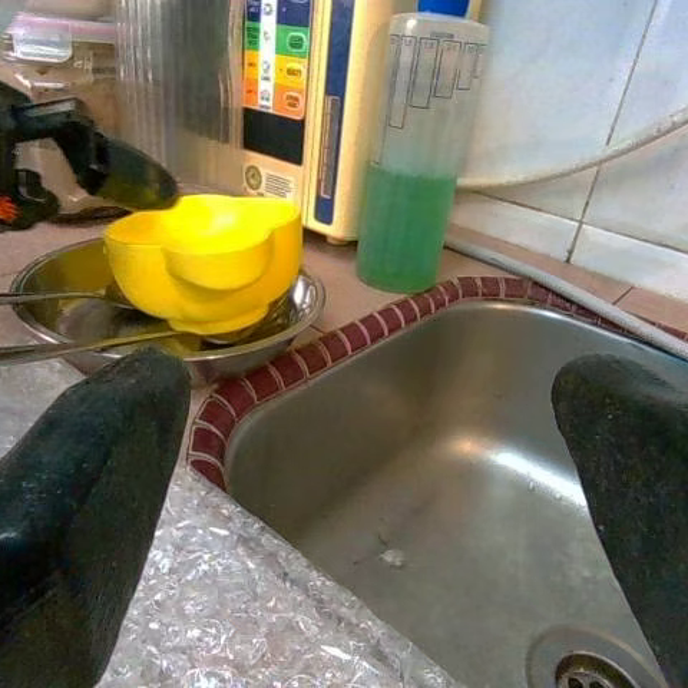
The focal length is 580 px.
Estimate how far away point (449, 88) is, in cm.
34.3
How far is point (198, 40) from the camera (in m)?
0.410
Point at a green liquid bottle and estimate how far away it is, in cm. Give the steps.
Position in the image: (420, 151)
Endpoints: (379, 138), (464, 152)
Apparent size = √((464 - 379)² + (152 - 138)²) = 86 px
Real size ≈ 5.5 cm
Depth = focal length · real size / apparent size = 580 · 5.5 / 86 = 37.1 cm
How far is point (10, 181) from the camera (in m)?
0.227
